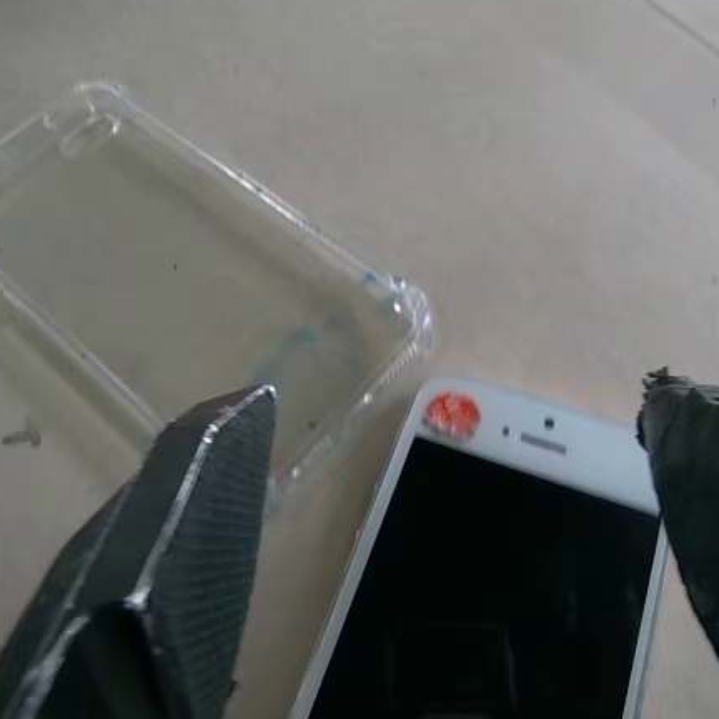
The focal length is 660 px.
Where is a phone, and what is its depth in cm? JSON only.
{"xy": [503, 603], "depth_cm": 12.4}
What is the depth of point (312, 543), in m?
0.133
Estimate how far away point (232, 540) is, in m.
0.078
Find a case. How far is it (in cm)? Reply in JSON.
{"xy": [172, 258], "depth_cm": 16.5}
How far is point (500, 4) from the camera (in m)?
0.207
